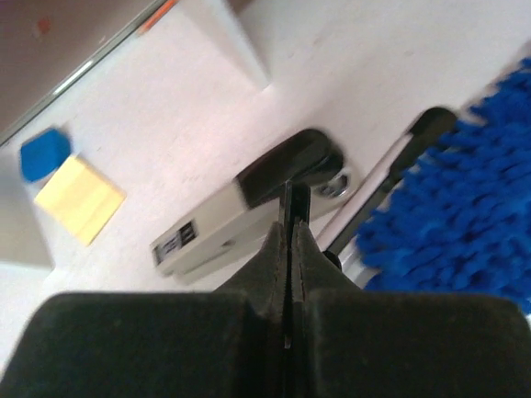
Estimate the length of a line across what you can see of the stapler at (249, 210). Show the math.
Real size ~ 14.3 cm
Opposite edges: (156, 267), (344, 154)
Size in the image = sqrt((344 - 156)**2 + (267 - 154)**2) = 219 px
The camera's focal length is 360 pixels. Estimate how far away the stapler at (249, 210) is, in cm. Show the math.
Depth = focal length * real size / size in the image = 360 * 14.3 / 219 = 23.5 cm
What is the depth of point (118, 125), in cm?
34.4
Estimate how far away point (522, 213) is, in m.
0.183
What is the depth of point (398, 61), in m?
0.278
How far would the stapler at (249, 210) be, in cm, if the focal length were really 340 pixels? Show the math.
Depth = focal length * real size / size in the image = 340 * 14.3 / 219 = 22.2 cm
